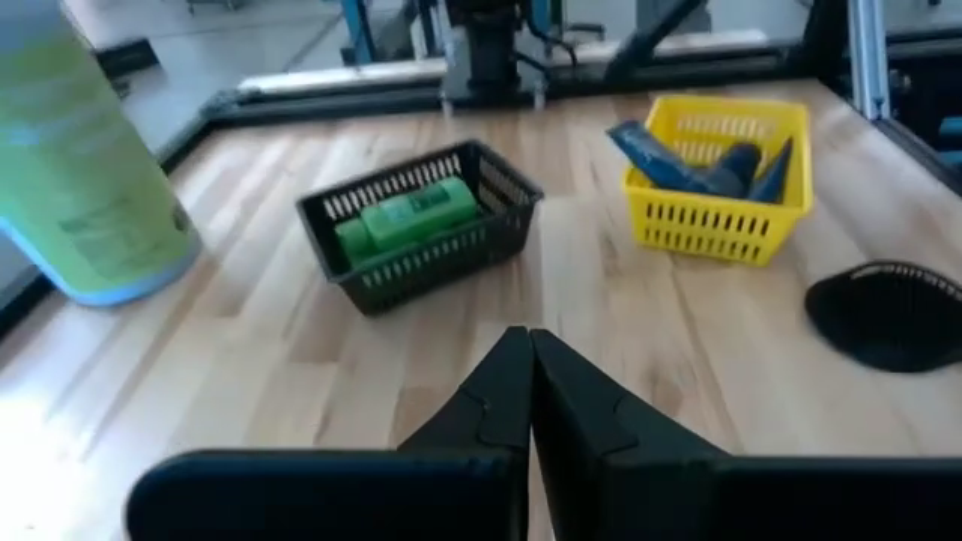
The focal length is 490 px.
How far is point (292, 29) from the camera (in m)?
4.134
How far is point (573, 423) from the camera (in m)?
0.068
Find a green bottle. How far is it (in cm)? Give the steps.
Pixel: (415, 215)
Opposite edges: (342, 243), (472, 194)
Size in pixels = sqrt((472 - 342)^2 + (243 - 194)^2) = 139 px
True size: about 10.0 cm
Depth = focal length * true size / size in pixels = 490 * 10.0 / 139 = 35.3 cm
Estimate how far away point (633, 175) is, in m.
0.341
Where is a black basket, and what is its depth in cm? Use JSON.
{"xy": [388, 280], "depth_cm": 31.9}
